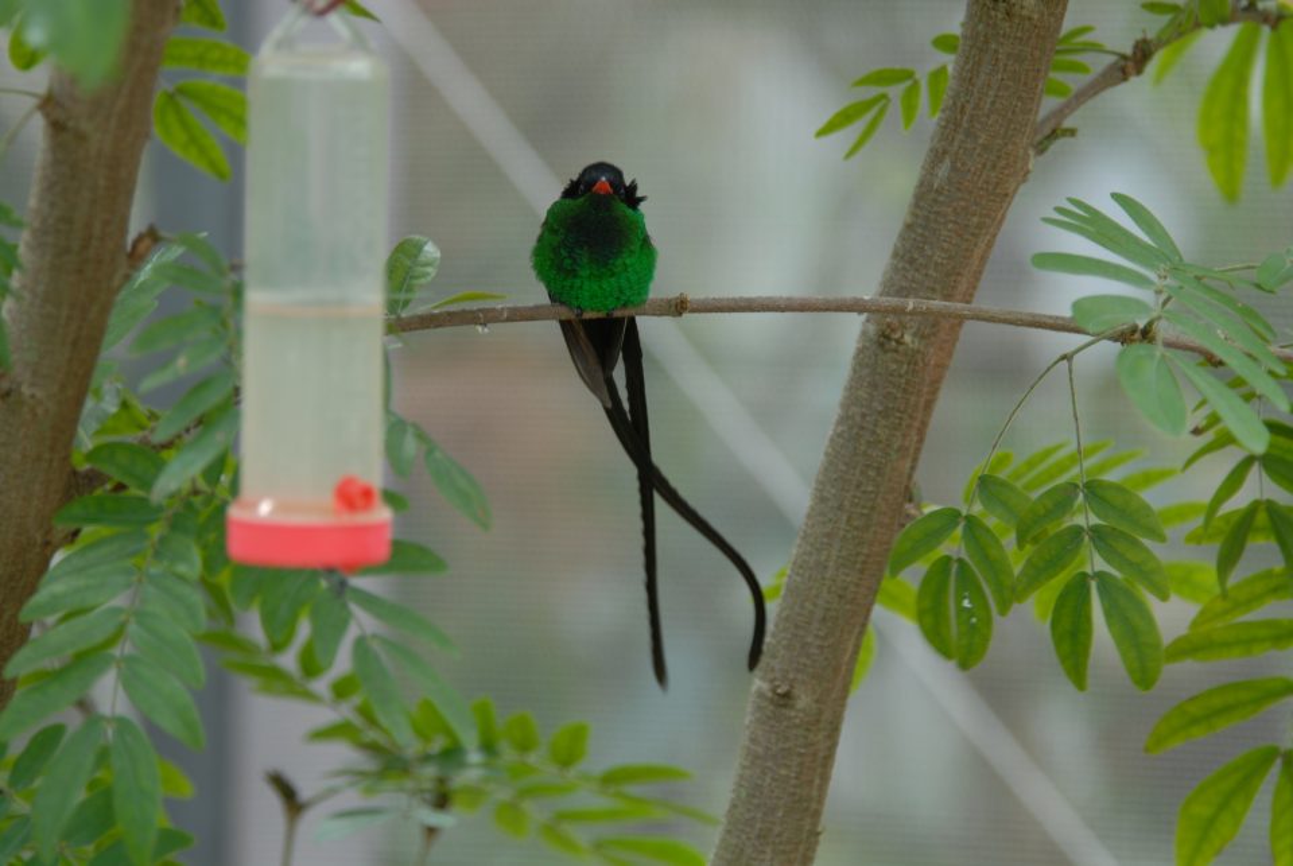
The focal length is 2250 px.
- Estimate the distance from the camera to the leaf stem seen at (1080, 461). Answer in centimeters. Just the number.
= 56.1
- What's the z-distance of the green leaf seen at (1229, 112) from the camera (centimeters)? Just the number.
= 68.1
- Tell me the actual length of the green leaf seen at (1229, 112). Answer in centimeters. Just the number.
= 5.8
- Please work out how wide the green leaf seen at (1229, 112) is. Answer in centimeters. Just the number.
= 1.5
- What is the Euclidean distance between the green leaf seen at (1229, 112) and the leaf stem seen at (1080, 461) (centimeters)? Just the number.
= 17.3
